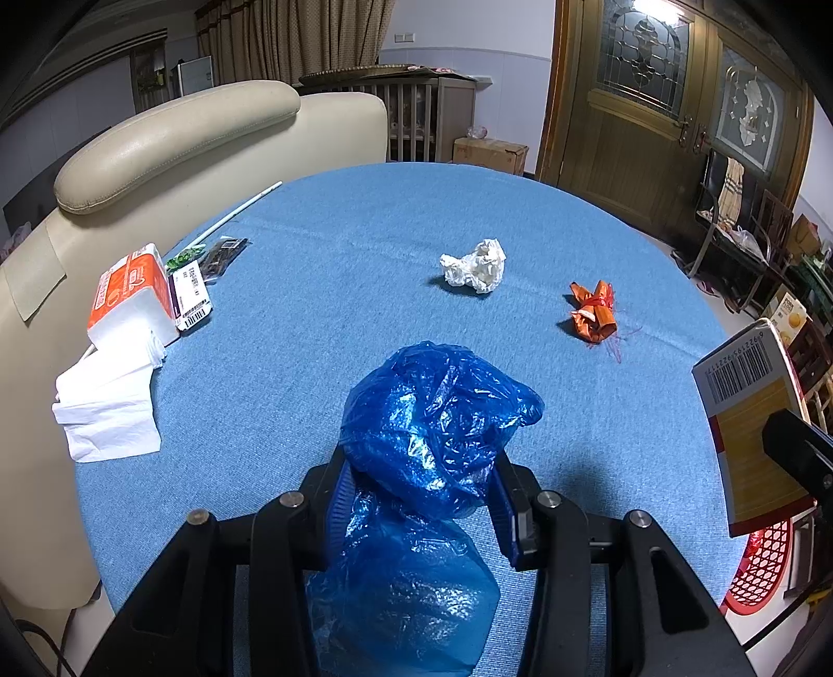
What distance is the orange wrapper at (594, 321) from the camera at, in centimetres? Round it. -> 26 centimetres
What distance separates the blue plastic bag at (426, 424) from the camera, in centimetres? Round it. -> 9 centimetres
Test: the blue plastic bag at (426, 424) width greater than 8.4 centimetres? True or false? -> false
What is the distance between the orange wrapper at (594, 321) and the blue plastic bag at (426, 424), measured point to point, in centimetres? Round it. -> 24 centimetres
